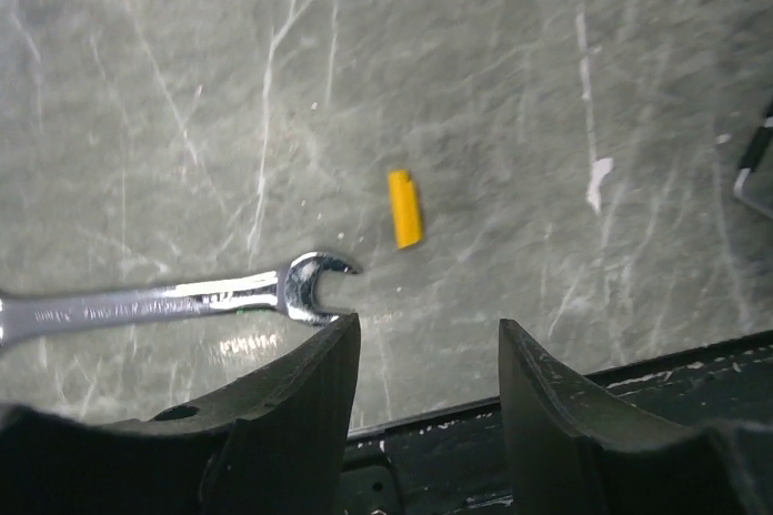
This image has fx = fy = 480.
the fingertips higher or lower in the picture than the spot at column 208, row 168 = lower
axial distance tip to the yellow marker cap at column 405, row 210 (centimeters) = 11
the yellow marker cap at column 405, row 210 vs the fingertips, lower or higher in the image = higher
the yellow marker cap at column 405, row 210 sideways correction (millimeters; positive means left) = 18
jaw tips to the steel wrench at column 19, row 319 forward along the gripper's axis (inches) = 2
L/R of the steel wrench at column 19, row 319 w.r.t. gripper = left
